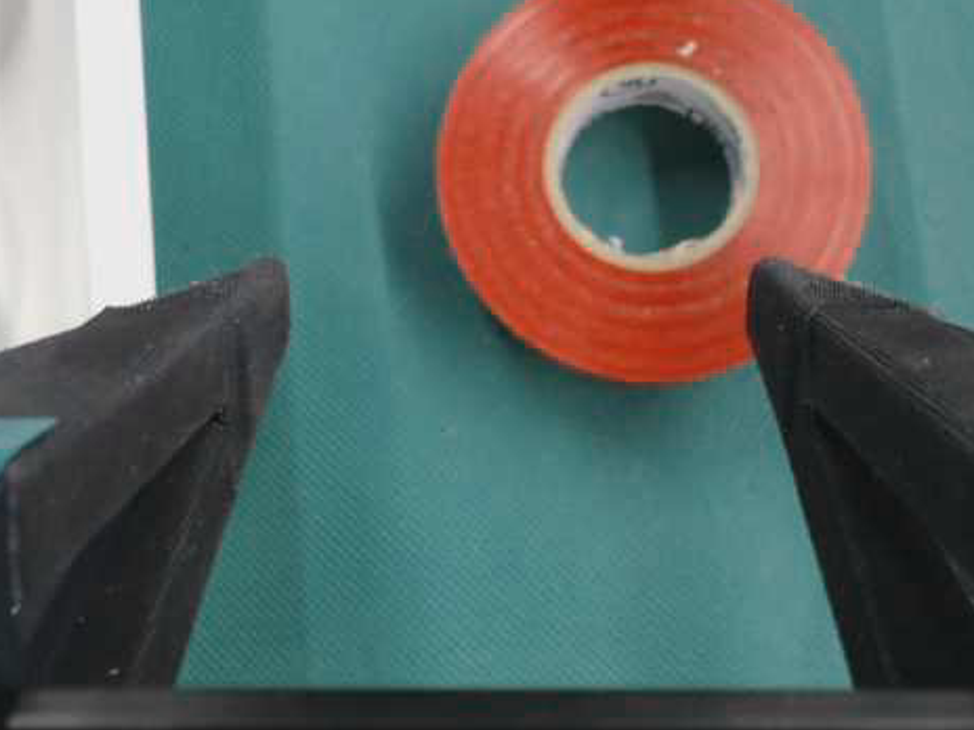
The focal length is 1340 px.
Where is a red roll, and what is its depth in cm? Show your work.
Pixel: (689, 38)
Endpoints: (491, 311), (808, 23)
Size in the image = sqrt((808 - 491)**2 + (311 - 23)**2) = 428 px
Actual size ~ 7.4 cm
Distance from the camera = focal length * actual size / size in the image = 1340 * 7.4 / 428 = 23.2 cm
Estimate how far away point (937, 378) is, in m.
0.111
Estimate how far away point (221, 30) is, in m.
0.255
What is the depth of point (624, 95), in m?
0.239
